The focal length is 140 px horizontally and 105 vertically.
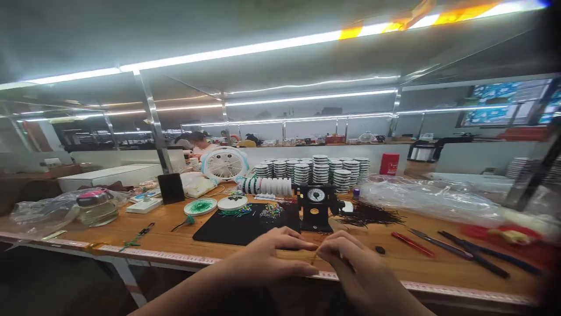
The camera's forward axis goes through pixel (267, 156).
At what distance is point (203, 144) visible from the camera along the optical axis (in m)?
1.705

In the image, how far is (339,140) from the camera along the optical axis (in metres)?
3.049

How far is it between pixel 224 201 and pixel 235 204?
62mm

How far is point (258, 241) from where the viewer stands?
0.677ft

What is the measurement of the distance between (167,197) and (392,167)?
3.684 ft

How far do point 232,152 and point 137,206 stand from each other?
50.6 centimetres

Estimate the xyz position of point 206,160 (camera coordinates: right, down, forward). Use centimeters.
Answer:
(-34.3, 3.3, 77.6)

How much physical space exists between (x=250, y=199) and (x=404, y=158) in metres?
0.878

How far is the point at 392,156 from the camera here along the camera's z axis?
2.322 ft

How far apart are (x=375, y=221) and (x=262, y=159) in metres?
0.603

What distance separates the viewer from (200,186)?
26.74 inches

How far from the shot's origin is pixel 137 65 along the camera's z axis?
1.429ft

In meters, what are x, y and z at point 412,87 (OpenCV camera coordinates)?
(0.987, -0.610, 0.929)

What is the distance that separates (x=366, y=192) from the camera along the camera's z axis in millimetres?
541

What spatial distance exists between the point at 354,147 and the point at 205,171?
3.044 ft

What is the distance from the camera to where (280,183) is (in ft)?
1.823

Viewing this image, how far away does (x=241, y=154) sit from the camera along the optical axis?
0.811 m

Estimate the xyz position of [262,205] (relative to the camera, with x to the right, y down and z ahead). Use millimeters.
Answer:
(-18, 261, 544)
